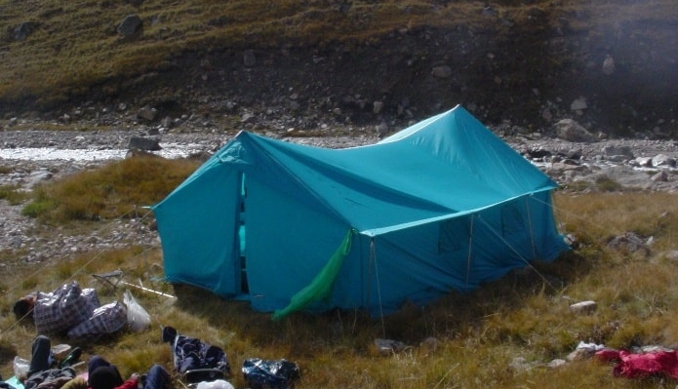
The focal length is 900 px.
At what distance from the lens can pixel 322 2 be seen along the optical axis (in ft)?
134

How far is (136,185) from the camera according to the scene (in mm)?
18916

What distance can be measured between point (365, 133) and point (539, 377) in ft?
81.3

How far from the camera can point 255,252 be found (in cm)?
1078

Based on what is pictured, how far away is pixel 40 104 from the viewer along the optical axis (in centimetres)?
3676

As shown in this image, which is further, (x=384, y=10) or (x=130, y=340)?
(x=384, y=10)

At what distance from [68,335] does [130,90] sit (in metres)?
28.1

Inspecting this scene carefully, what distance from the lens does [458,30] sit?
123 feet

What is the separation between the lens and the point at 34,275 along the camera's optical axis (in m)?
12.9

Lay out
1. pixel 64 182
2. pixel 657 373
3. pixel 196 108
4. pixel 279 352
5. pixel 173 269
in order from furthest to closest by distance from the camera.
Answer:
pixel 196 108 > pixel 64 182 > pixel 173 269 > pixel 279 352 > pixel 657 373

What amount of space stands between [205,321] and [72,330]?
1.47m

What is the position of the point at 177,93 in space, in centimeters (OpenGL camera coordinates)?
(-652, 408, -3607)

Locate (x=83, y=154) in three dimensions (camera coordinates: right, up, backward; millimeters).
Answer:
(-8063, 1262, -28251)

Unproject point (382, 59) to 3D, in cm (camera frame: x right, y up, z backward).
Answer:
(178, 547, -3648)

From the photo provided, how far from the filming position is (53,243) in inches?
617

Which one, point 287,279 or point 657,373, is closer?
point 657,373

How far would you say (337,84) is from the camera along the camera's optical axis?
3543cm

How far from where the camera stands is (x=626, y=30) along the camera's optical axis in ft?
125

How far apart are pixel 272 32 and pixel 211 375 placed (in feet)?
104

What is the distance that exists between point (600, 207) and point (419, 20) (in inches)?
942

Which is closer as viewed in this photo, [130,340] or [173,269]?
[130,340]

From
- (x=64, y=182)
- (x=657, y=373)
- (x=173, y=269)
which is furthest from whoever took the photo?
(x=64, y=182)

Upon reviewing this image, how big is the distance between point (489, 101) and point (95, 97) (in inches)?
629
